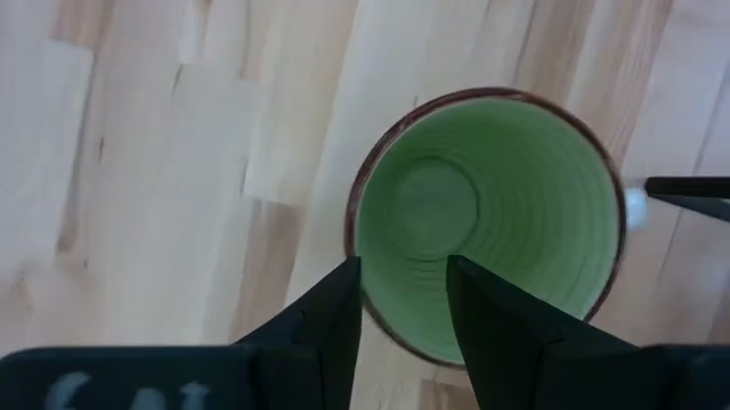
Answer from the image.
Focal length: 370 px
Query: left or right of the jaws: the green mug at column 489, row 222
Result: Confirmed: right.
Query: What's the along-axis gap between the gripper tips and the green mug at column 489, row 222?
Result: Roughly 0.078 m.
